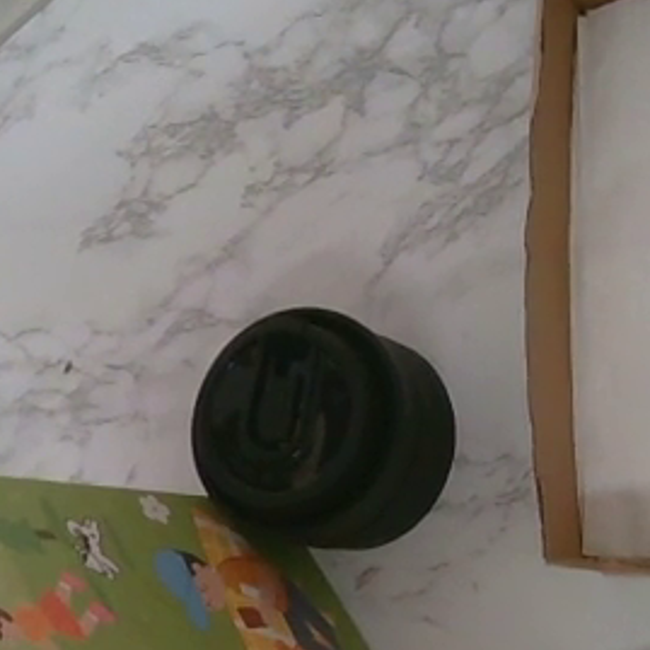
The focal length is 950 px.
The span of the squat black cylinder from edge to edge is 10cm.
